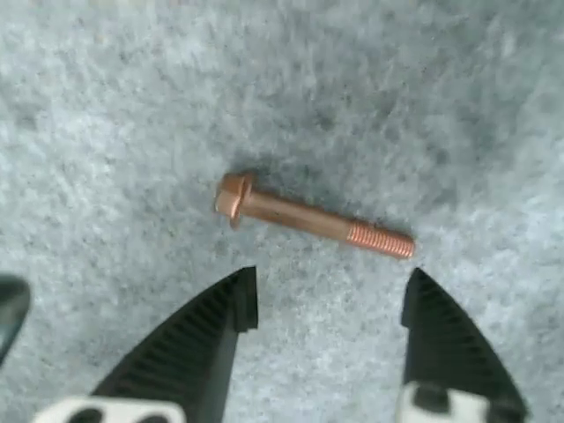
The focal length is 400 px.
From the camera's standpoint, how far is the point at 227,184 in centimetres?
13.4

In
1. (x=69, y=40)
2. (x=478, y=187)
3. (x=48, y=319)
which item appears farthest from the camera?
(x=48, y=319)

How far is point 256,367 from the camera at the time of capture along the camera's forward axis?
0.595 ft

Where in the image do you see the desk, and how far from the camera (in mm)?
(458, 107), 132 mm

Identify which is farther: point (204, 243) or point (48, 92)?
point (204, 243)

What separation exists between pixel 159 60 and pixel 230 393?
14.8cm

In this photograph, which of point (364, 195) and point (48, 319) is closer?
point (364, 195)

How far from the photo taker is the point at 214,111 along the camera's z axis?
132mm

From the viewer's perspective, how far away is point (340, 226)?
0.14 m

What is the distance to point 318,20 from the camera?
0.12 meters

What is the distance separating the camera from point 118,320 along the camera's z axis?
0.556 ft

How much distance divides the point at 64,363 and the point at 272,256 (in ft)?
0.36

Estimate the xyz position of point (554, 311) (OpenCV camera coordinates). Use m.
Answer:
(0.116, 0.042, 0.169)

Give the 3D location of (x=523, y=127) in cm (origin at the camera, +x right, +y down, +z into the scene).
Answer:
(8.2, -2.9, 13.5)

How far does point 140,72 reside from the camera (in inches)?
4.98

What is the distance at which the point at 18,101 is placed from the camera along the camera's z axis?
13.0 cm

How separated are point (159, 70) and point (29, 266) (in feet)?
0.31

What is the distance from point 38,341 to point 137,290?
55mm
